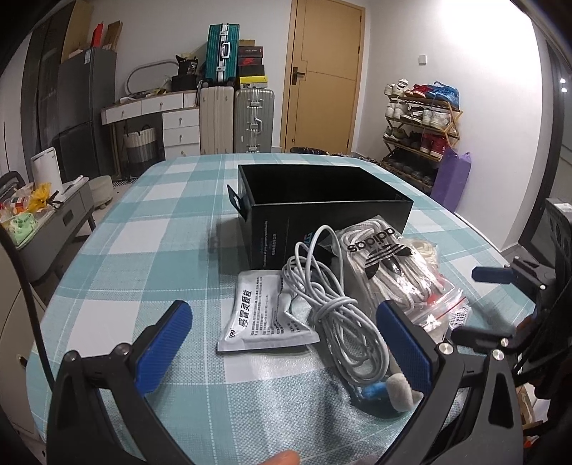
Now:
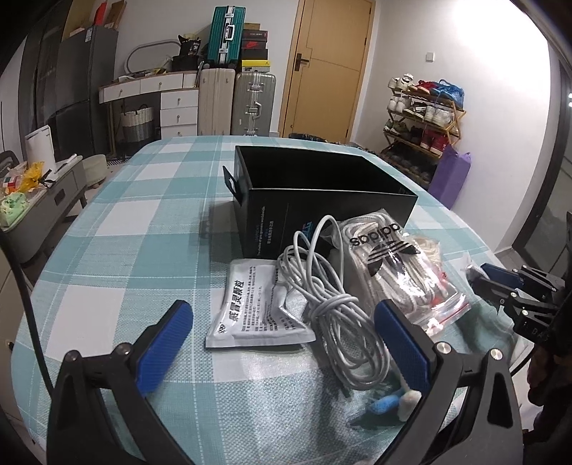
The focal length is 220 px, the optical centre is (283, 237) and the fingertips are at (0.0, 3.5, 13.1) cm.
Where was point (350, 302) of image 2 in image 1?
[349, 304]
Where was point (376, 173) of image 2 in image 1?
[374, 181]
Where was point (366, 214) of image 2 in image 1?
[362, 222]
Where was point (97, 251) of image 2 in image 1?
[111, 268]
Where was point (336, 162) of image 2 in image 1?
[336, 174]
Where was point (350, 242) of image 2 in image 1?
[348, 249]
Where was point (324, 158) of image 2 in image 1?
[324, 171]
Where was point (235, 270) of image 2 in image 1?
[242, 281]
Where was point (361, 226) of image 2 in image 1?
[358, 233]
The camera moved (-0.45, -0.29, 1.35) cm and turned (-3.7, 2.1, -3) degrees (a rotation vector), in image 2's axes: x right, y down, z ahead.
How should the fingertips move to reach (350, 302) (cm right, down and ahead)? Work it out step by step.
Same point in image 1: (349, 304)
Lens distortion: small
Without the rotation = (349, 304) rotated by (3.7, -2.1, 3) degrees = (336, 291)
Disparity in x = 336 - 350 = -14 px
Pixels from centre = 336 - 283 = 53 px
Depth = (focal length × move right - pixels from centre × move ahead) / disparity = (220 × (-0.45) - 53 × 1.35) / (-14) = (-99 - 71.55) / (-14) = -170.55 / (-14) = 12.2 cm
Right of the camera ≈ 4.0 cm
Down from the camera ≈ 3.8 cm
Offset = (right, down, depth) - fingertips = (4.0, 3.8, 12.2) - (0.0, 3.5, 13.1) = (4.0, 0.3, -0.9) cm
Between the fingers? maybe
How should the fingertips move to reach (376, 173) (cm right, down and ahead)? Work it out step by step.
Same point in image 1: (374, 181)
Lens distortion: small
Without the rotation = (374, 181) rotated by (3.7, -2.1, 3) degrees = (369, 171)
Disparity in x = 369 - 376 = -7 px, too small to triangulate
Estimated depth ≈ 26.1 cm
Right of the camera ≈ 12.1 cm
Down from the camera ≈ -8.5 cm
Offset = (right, down, depth) - fingertips = (12.1, -8.5, 26.1) - (0.0, 3.5, 13.1) = (12.1, -12.0, 13.0) cm
Between the fingers? no
